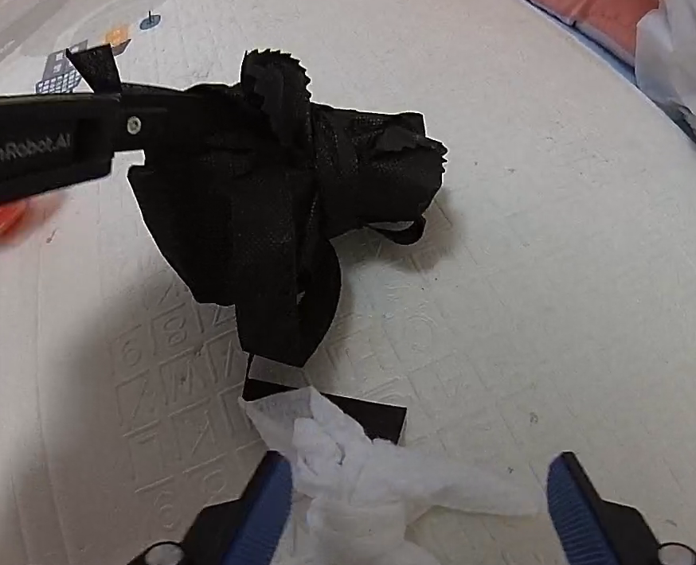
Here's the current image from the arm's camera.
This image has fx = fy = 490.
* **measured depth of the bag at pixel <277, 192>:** 0.160 m.
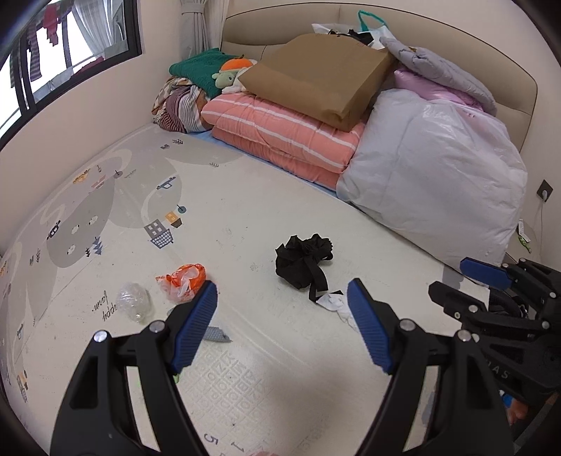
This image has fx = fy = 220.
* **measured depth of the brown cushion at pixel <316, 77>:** 0.447 m.
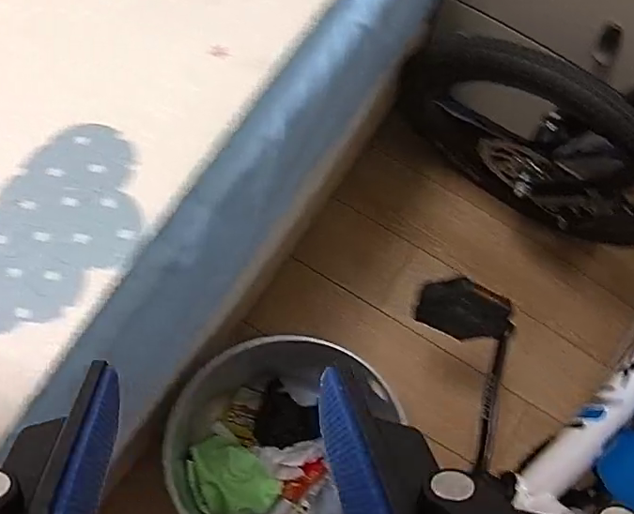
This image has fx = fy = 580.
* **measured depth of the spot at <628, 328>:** 0.872 m.
